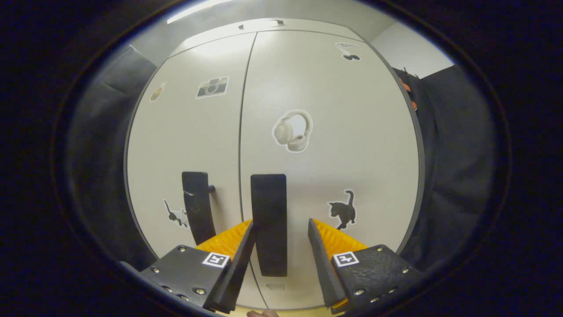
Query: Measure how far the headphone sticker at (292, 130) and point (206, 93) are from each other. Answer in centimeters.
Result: 14.3 cm
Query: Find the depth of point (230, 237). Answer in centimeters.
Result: 9.7 cm
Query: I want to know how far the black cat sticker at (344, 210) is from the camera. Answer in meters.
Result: 0.149 m
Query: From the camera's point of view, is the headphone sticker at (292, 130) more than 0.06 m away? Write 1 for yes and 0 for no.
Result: 1
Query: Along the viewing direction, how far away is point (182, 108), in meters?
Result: 0.163 m
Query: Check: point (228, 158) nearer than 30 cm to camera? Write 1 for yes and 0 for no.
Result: 1
